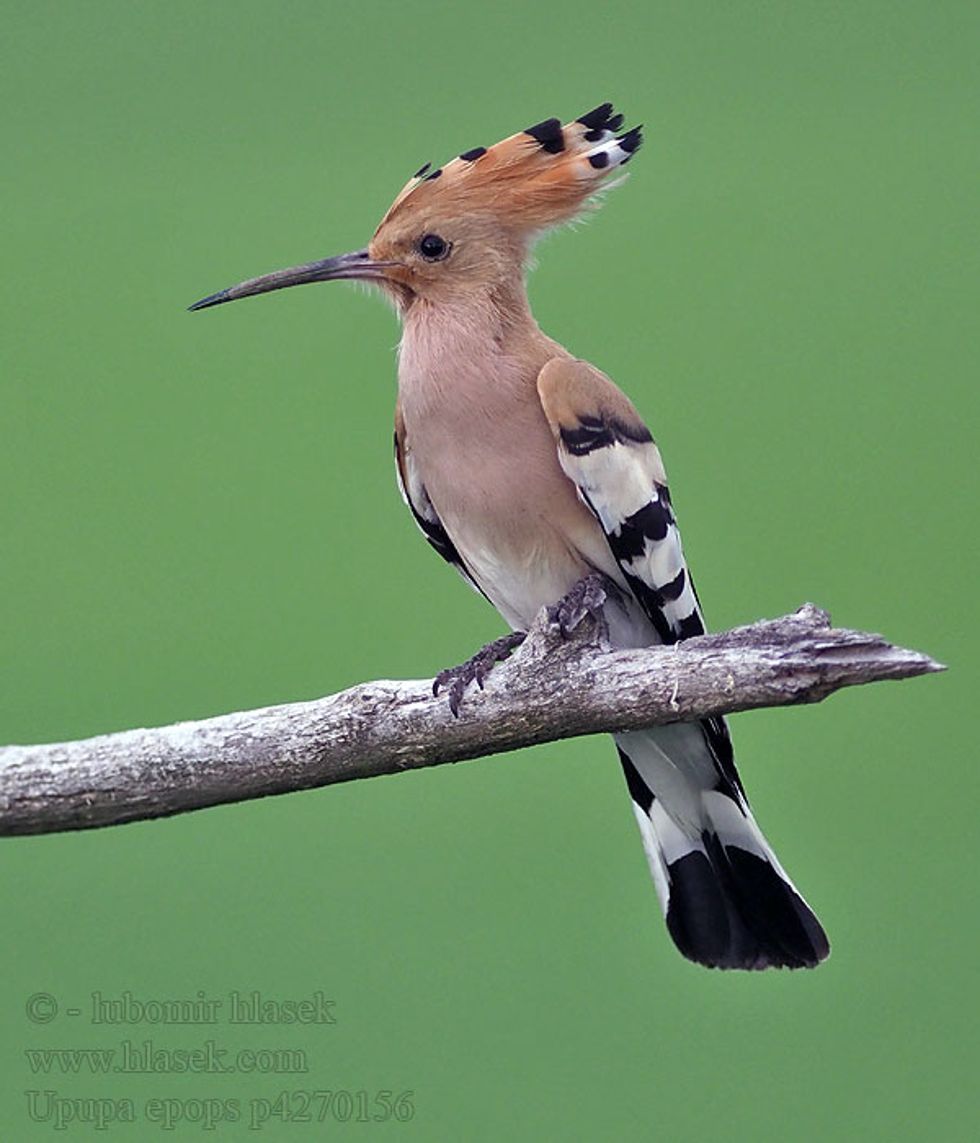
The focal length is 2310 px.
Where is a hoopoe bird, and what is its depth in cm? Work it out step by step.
Location: (564, 502)
Edge pixels: (427, 169), (747, 965)
Span in pixels = sqrt((747 - 427)**2 + (965 - 169)**2) = 858 px
Physical span ~ 24.0 cm
Distance = focal length * physical span / span in pixels = 2310 * 24.0 / 858 = 64.6 cm
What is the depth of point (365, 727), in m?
0.582
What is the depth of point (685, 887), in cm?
68.2
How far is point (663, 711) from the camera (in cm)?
56.6
